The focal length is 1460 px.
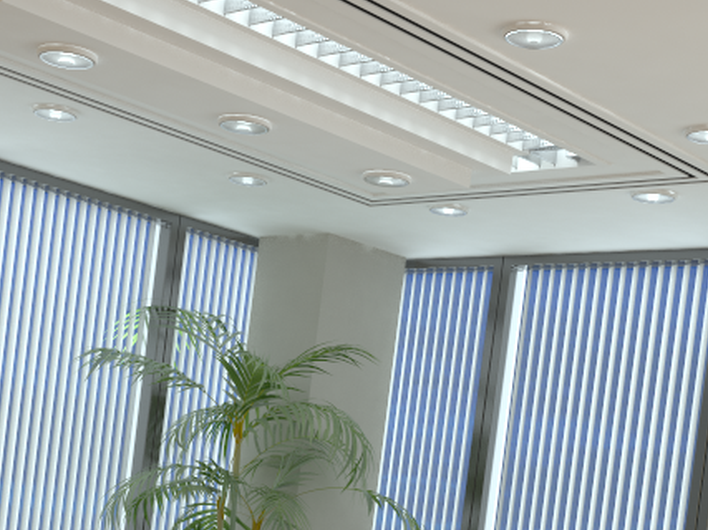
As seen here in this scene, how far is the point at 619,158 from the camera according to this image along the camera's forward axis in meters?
6.94

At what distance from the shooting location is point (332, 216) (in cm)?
889

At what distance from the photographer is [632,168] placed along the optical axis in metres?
7.09

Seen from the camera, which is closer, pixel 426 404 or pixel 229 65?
pixel 229 65

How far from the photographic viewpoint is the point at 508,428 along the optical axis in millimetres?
9454

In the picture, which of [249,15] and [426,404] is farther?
[426,404]

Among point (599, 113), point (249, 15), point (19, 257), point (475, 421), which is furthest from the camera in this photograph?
point (475, 421)

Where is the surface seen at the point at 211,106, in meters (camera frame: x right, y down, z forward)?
(-0.57, -0.62, 6.02)

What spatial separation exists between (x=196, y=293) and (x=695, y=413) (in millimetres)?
3181

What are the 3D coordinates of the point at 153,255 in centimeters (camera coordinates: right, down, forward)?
(-126, -6, 932)

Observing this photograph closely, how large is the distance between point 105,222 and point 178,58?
3.56 meters

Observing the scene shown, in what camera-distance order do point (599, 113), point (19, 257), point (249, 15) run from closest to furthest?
1. point (249, 15)
2. point (599, 113)
3. point (19, 257)

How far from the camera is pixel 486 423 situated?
938cm

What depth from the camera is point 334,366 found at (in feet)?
30.9

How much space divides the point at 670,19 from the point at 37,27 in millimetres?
2121

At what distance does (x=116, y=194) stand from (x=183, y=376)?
1.24 metres

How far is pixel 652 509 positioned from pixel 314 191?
273 centimetres

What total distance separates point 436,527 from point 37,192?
3386 mm

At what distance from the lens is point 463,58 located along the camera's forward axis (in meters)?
5.70

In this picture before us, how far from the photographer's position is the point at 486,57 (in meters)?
5.66

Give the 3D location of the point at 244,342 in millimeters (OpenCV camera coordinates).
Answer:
(-730, 508, 9882)

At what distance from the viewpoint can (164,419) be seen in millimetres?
9317

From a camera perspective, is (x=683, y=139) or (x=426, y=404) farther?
(x=426, y=404)
